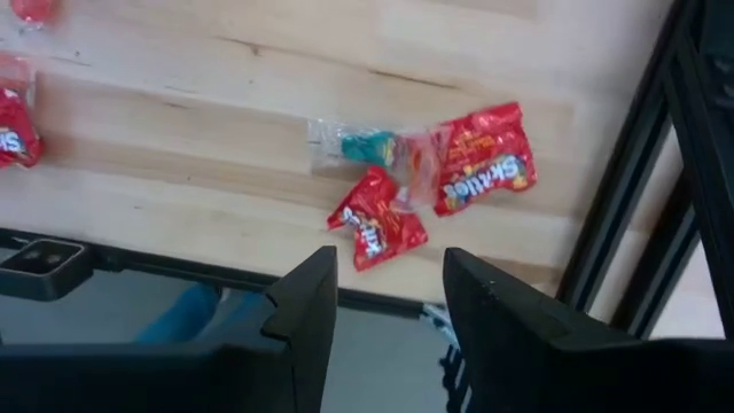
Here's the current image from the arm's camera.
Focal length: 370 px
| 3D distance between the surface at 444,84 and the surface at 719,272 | 7.3 in |
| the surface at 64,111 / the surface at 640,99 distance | 16.7 in |
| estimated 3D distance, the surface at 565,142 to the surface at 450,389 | 14.9 in |
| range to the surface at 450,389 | 19.9 in |
